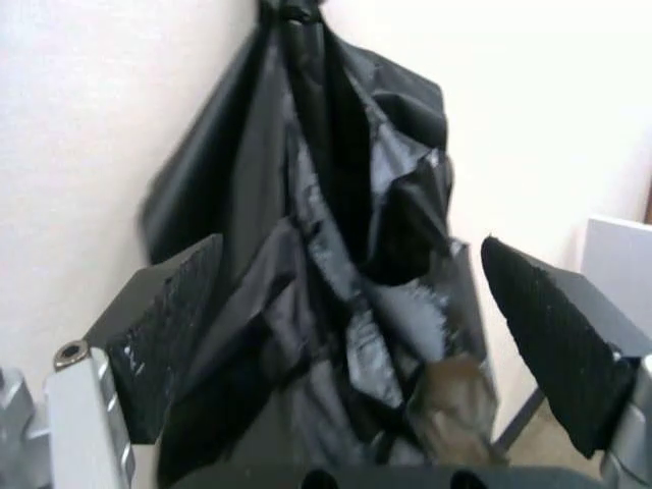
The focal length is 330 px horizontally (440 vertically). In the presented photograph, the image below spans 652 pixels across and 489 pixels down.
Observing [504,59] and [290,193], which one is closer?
[290,193]

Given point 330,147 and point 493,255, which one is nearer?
point 493,255

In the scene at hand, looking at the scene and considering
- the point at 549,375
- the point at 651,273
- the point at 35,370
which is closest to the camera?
the point at 549,375

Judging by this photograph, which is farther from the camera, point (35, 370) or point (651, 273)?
point (651, 273)

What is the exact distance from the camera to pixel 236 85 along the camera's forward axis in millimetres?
245

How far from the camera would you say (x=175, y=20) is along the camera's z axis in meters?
0.242

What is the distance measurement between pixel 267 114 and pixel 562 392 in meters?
0.216

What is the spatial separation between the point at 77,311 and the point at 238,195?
0.442 ft

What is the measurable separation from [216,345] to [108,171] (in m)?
0.122

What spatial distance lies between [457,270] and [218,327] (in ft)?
0.655

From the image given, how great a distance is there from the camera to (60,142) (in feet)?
0.708

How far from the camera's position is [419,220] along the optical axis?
0.912 feet

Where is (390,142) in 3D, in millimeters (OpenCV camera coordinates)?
(58, -67, 283)

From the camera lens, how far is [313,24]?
0.269 metres

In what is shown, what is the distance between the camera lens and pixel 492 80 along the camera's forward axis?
20.16 inches

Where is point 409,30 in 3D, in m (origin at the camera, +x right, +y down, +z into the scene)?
(0.101, -0.191, 0.385)

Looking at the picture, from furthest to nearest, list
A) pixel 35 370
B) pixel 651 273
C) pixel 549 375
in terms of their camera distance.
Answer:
1. pixel 651 273
2. pixel 35 370
3. pixel 549 375

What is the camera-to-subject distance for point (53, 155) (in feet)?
0.705

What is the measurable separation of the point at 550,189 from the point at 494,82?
339 mm

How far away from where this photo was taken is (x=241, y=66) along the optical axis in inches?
9.87

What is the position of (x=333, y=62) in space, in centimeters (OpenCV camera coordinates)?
(0.9, -11.8, 28.2)

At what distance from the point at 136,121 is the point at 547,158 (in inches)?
30.04

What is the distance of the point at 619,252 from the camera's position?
0.860 meters
